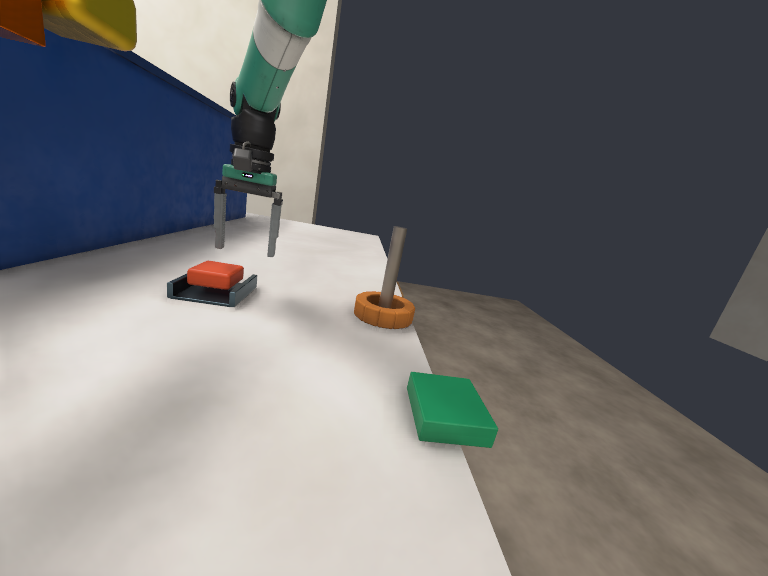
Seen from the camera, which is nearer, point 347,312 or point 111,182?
point 347,312

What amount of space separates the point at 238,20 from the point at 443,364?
2728 millimetres

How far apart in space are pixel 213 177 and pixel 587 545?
1.885 metres

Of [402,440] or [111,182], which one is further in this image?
[111,182]

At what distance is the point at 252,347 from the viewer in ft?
1.388

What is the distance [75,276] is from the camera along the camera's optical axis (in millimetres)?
534

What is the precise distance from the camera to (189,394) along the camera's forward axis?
31.7 cm

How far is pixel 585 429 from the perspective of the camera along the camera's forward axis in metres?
1.704

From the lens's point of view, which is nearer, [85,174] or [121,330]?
[121,330]

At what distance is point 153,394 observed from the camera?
0.308m

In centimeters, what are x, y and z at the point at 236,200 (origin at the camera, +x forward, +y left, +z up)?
(142.2, 68.0, 40.4)

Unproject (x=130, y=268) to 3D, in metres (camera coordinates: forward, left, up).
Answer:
(0.616, 0.506, 0.039)

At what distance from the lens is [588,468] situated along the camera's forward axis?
142.2 cm

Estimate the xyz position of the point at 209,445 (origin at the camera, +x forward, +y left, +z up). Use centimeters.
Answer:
(26.4, 14.9, -13.5)

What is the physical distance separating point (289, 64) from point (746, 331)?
5.911 metres

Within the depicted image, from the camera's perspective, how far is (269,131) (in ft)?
1.655

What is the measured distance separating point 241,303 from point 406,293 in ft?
10.033

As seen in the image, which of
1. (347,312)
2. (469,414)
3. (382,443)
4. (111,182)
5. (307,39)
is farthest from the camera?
(111,182)

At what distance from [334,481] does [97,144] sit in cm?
82.5

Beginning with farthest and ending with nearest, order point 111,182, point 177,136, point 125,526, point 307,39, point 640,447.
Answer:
point 640,447, point 177,136, point 111,182, point 307,39, point 125,526

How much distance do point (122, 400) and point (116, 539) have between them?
142 millimetres

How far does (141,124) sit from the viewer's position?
29.99 inches

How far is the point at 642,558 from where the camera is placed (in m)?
1.059
